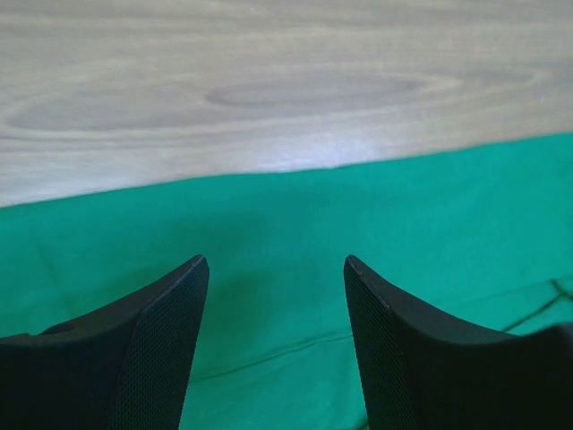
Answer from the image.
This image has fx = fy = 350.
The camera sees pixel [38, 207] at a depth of 16.3 cm.
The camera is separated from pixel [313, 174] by 21.1 cm.
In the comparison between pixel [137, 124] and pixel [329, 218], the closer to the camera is pixel [137, 124].
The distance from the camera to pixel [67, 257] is 16.5 cm.
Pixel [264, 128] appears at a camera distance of 20.6 cm.
